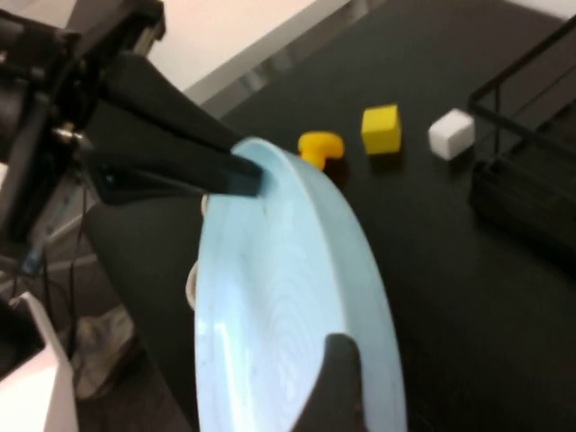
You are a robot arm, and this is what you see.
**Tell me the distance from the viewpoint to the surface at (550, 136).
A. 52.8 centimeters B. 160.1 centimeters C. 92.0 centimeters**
A

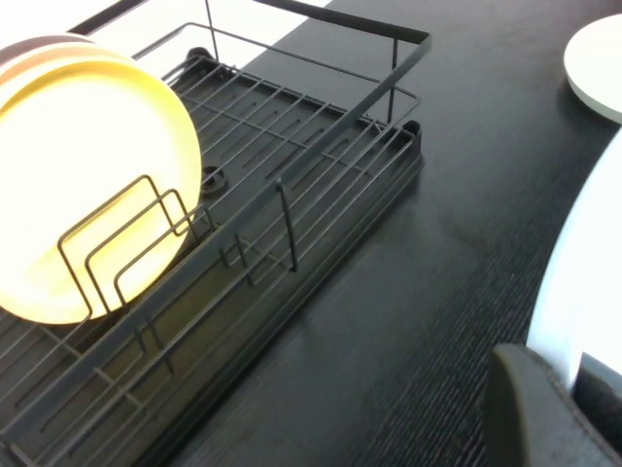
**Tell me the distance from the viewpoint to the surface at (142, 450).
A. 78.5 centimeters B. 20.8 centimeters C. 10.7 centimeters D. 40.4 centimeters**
D

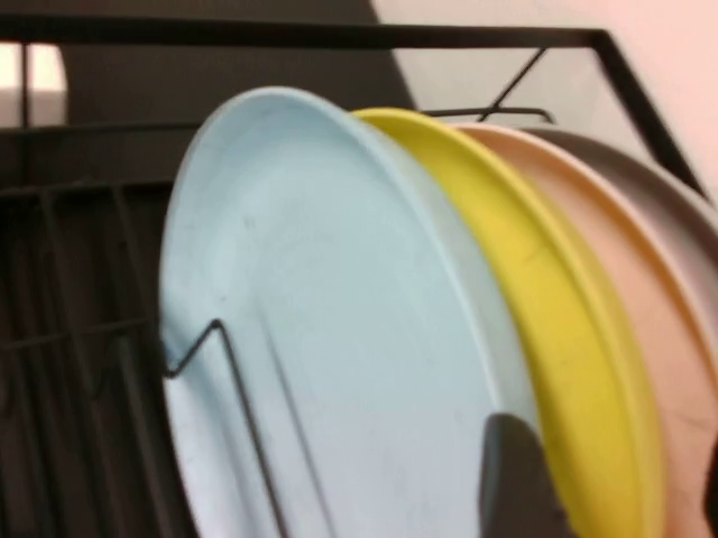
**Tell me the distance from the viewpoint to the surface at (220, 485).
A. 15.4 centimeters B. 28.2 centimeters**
B

